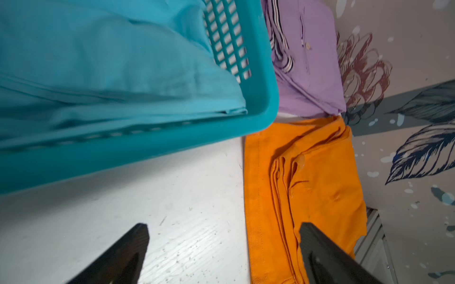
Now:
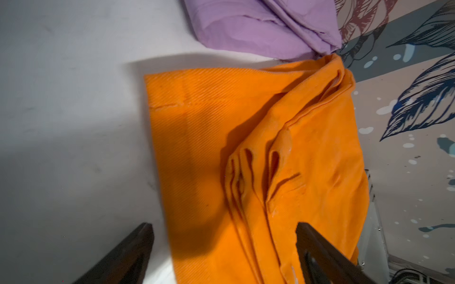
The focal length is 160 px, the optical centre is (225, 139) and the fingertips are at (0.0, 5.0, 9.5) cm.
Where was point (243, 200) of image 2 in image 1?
[277, 182]
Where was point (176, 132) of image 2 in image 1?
[254, 145]
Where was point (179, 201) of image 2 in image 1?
[251, 175]
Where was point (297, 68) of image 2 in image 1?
[312, 122]
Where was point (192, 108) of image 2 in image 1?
[262, 136]
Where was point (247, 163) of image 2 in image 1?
[282, 164]
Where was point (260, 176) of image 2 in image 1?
[287, 173]
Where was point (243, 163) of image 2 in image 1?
[280, 164]
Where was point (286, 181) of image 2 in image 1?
[300, 182]
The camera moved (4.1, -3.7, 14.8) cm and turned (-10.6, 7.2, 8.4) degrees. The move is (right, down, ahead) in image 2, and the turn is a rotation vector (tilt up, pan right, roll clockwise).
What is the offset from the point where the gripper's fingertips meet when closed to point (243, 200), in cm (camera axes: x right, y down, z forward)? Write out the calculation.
In image 1: (277, 182)
Lens distortion: small
Without the rotation = (277, 182) rotated by (10.6, -7.2, -8.4) degrees = (258, 145)
Disparity in y = 145 - 200 = -55 px
Pixels from centre = 145 - 139 = 6 px
Depth = (focal length * move down - pixels from centre * move ahead) / disparity = (160 * (-3.7) - 6 * 14.8) / (-55) = (-592 - 88.8) / (-55) = -680.8 / (-55) = 12.4 cm
Right of the camera ~ 1.4 cm
Down from the camera ~ 4.5 cm
From the fingertips = (right, down, depth) - fingertips = (1.4, 4.5, 12.4) - (0.0, 5.0, 9.5) = (1.4, -0.5, 2.9) cm
Is that point where the fingertips would close? no
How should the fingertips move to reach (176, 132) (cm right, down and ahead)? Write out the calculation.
In image 1: (254, 145)
Lens distortion: small
Without the rotation = (254, 145) rotated by (10.6, -7.2, -8.4) degrees = (232, 113)
Disparity in x = 232 - 176 = 56 px
Pixels from centre = 232 - 225 = 7 px
Depth = (focal length * move right - pixels from centre * move ahead) / disparity = (160 * 4.1 - 7 * 14.8) / 56 = (656 - 103.6) / 56 = 552.4 / 56 = 9.9 cm
Right of the camera = (x - centre x) * depth / focal length = (176 - 225) * 9.9 / 160 = -3.0 cm
Down from the camera = (y - centre y) * depth / focal length = (132 - 139) * 9.9 / 160 = -0.4 cm
From the fingertips = (right, down, depth) - fingertips = (-3.0, -0.4, 9.9) - (0.0, 5.0, 9.5) = (-3.0, -5.4, 0.4) cm
Is that point where the fingertips would close? no
